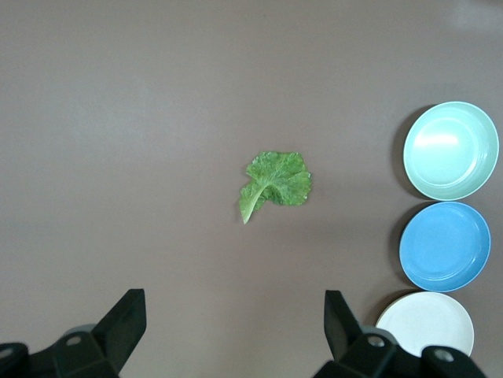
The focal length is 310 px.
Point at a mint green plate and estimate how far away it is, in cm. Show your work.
Position in the image: (451, 149)
Edges: (451, 101), (451, 200)
Size in the image = 200 - 101 = 99 px
Real size ≈ 19.9 cm
Distance = focal length × real size / size in the image = 310 × 19.9 / 99 = 62.3 cm
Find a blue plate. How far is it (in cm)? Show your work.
Position in the image: (446, 240)
Edges: (444, 202), (444, 291)
Size in the image = 291 - 202 = 89 px
Real size ≈ 19.8 cm
Distance = focal length × real size / size in the image = 310 × 19.8 / 89 = 69.0 cm
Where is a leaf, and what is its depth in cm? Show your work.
Position in the image: (280, 176)
Edges: (241, 191), (306, 169)
Size in the image = √((306 - 241)² + (191 - 169)²) = 69 px
Real size ≈ 14.1 cm
Distance = focal length × real size / size in the image = 310 × 14.1 / 69 = 63.3 cm
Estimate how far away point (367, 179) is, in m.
0.64
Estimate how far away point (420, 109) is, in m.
0.62
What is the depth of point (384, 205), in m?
0.65
